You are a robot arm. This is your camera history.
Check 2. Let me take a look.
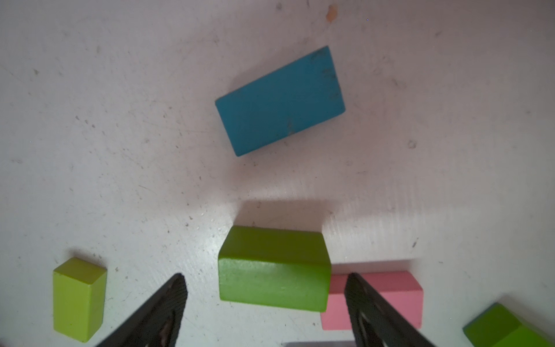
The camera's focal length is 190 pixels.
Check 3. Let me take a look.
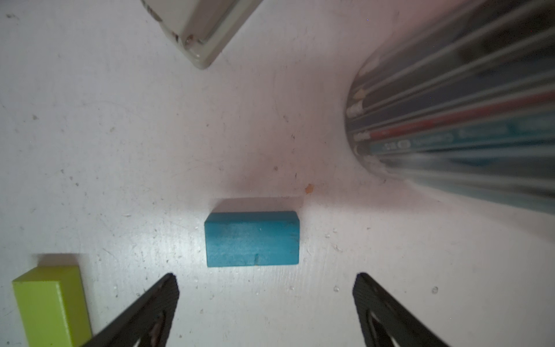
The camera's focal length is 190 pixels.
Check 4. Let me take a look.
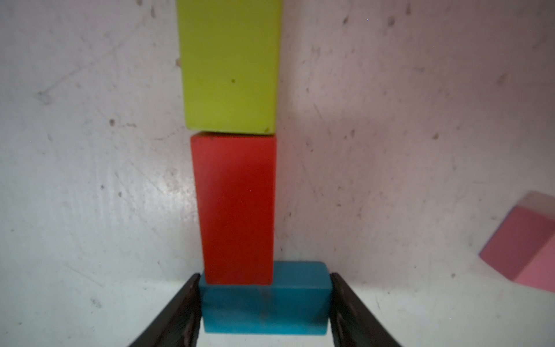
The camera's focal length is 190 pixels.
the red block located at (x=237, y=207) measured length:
6 centimetres
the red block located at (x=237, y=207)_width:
3 centimetres
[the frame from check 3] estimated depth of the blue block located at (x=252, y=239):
12 centimetres
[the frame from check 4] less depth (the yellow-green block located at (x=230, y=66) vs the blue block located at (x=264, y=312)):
the yellow-green block
